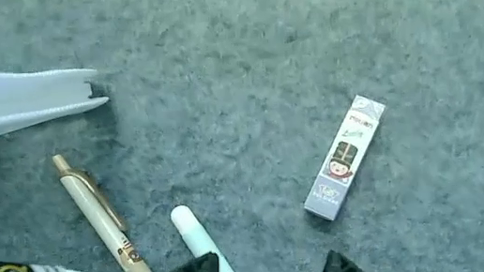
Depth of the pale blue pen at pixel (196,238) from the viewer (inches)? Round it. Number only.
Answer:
8
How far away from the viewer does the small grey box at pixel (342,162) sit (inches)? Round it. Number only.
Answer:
8
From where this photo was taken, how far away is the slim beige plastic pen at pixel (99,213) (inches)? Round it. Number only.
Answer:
9
